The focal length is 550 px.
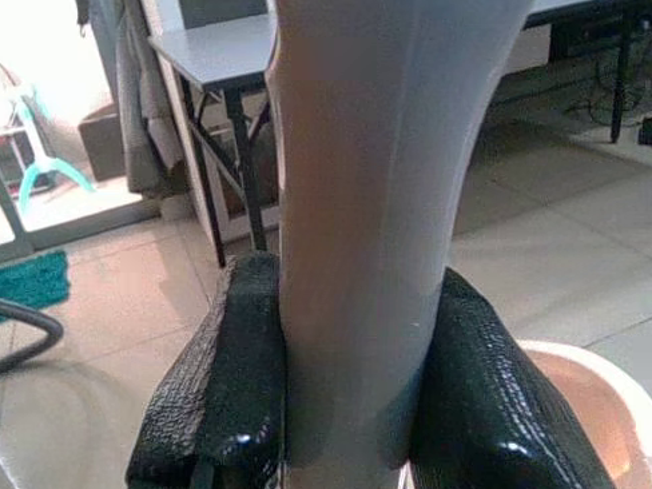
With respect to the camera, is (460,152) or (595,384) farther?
(595,384)

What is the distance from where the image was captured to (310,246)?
6.0 centimetres

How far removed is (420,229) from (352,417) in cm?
2.8

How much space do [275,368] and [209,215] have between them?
1.311m

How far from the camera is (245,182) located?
0.848 meters

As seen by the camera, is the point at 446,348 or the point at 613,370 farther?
the point at 613,370

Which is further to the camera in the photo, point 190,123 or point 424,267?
point 190,123

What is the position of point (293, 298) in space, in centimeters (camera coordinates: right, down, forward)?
(-0.4, 0.7, 6.6)

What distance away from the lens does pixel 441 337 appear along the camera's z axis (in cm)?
7.3

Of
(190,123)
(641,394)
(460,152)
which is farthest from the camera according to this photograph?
(190,123)

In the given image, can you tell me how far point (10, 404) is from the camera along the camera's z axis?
1.072 metres

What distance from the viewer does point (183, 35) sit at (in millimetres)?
1105

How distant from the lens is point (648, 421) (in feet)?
1.479

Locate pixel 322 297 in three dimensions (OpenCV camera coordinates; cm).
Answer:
(0.0, 0.6, 6.2)

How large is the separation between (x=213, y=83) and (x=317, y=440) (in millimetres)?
727

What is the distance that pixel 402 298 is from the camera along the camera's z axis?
6.2 centimetres

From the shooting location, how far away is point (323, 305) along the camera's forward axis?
6.3cm

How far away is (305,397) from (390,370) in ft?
0.039

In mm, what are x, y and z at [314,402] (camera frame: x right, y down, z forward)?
(-2, 20, 71)

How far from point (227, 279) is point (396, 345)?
31 millimetres

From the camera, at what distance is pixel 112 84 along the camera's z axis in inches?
57.94

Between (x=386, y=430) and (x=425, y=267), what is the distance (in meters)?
0.026

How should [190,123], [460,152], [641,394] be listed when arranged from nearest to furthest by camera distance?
[460,152], [641,394], [190,123]
